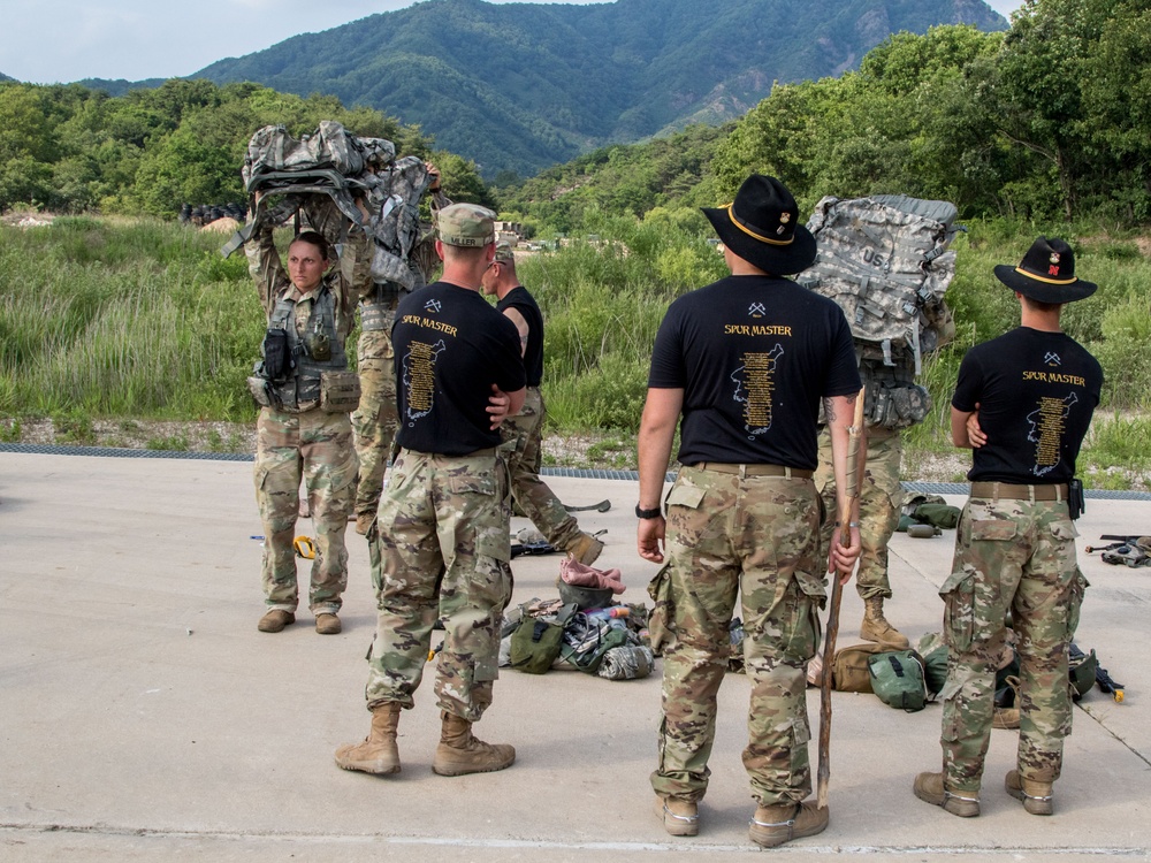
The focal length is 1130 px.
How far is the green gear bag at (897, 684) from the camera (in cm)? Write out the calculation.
Opposite edges: (909, 650), (909, 712)
Physical size ≈ 27.9 cm
Apparent size = 712 − 650 = 62 px
Depth = focal length × physical size ÷ apparent size = 1130 × 27.9 ÷ 62 = 508.5 cm
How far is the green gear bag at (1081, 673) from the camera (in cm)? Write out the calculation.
Opposite edges: (1076, 645), (1073, 700)
Physical size ≈ 24.8 cm
Apparent size = √((1076 − 1073)² + (700 − 645)²) = 55 px
Depth = focal length × physical size ÷ apparent size = 1130 × 24.8 ÷ 55 = 509.5 cm
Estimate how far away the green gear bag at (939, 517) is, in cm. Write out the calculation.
Opposite edges: (914, 510), (958, 521)
Physical size ≈ 32.8 cm
Apparent size = √((958 − 914)² + (521 − 510)²) = 45 px
Depth = focal length × physical size ÷ apparent size = 1130 × 32.8 ÷ 45 = 823.6 cm
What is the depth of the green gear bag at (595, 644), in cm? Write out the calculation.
Opposite edges: (561, 645), (643, 645)
Physical size ≈ 39.0 cm
Apparent size = 643 − 561 = 82 px
Depth = focal length × physical size ÷ apparent size = 1130 × 39.0 ÷ 82 = 537.4 cm
